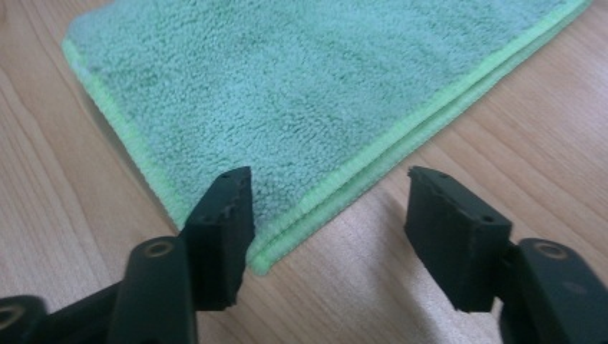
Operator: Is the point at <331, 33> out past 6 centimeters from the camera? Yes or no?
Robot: Yes
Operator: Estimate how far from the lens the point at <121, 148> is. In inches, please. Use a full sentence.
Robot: The distance between the lens and the point at <121, 148> is 5 inches.
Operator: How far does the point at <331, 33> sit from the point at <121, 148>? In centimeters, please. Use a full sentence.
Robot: The actual distance between the point at <121, 148> and the point at <331, 33> is close to 10 centimeters.
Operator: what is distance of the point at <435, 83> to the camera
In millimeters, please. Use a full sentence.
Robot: From the viewpoint of this photo, the point at <435, 83> is 127 millimeters away.
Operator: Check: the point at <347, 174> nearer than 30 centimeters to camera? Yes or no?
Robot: Yes
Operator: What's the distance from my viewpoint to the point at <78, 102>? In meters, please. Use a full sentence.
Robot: The point at <78, 102> has a depth from the camera of 0.13 meters.
